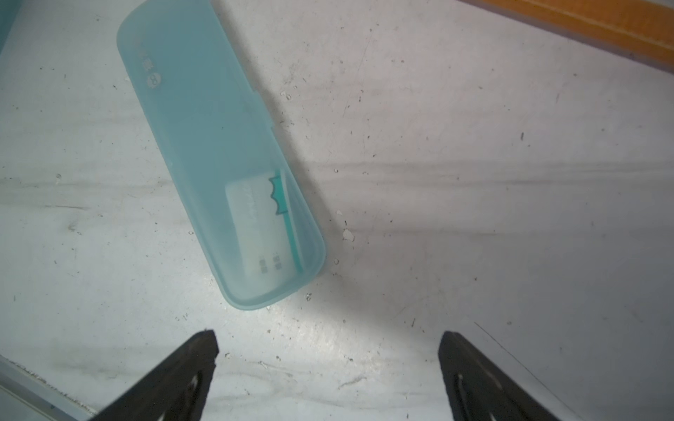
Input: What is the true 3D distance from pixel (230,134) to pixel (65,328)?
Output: 18.3 cm.
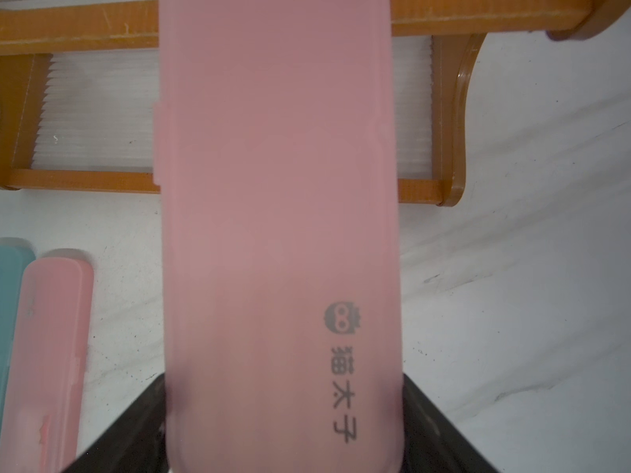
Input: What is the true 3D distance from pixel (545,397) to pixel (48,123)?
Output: 58.7 cm.
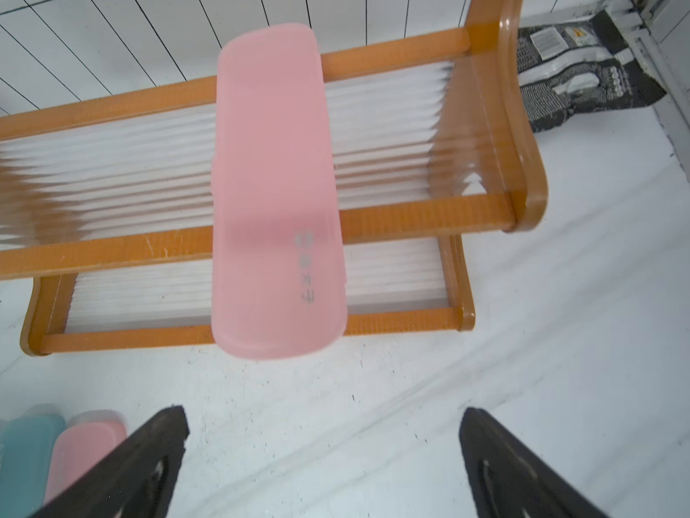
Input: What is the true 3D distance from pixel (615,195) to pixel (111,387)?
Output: 59.6 cm.
